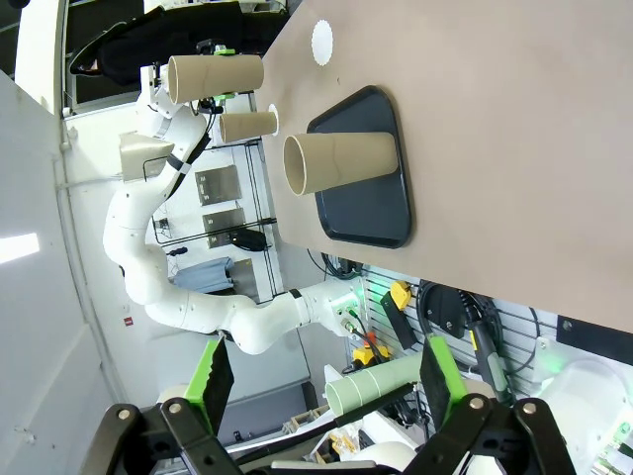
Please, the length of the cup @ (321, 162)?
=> 16.6 centimeters
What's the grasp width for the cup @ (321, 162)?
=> 7.3 centimeters
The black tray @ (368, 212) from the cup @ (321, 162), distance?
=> 21.1 centimeters
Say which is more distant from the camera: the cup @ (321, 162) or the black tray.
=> the black tray
